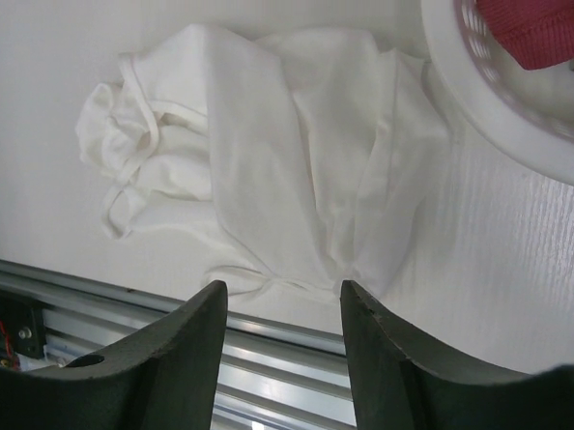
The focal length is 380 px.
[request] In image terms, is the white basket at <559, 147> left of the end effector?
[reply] no
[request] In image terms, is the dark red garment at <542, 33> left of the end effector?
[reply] no
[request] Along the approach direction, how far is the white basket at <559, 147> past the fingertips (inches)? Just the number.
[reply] 0.6
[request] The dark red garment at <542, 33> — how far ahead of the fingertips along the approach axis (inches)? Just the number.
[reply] 2.7
